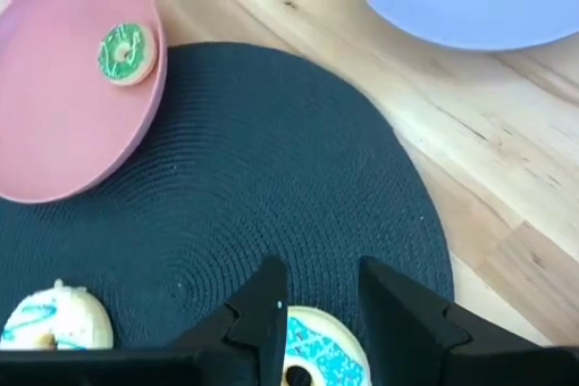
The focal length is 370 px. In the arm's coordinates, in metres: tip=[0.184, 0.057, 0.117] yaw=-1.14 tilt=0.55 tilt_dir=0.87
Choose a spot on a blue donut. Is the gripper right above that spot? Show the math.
Blue donut: pixel (321, 366)
Spot straight below the gripper: (355, 262)
Offset right in the image ≈ -0.018 m
Offset up in the image ≈ -0.058 m
Image right, in the arm's axes = (cos(yaw), sin(yaw)) = (cos(-1.14), sin(-1.14)) = (0.418, -0.909)
Image up, in the arm's axes = (-sin(yaw), cos(yaw)) = (0.909, 0.418)
Move = offset right * image right + offset up * image up = -0.018 * (0.418, -0.909) + (-0.058) * (0.909, 0.418) = (-0.060, -0.008) m
Goal = tip + move = (0.184, 0.057) + (-0.060, -0.008) = (0.124, 0.049) m
Distance to move = sqrt((-0.060)^2 + (-0.008)^2) = 0.061 m
Lined up (within 0.02 m)? 0.061 >= 0.02, so no
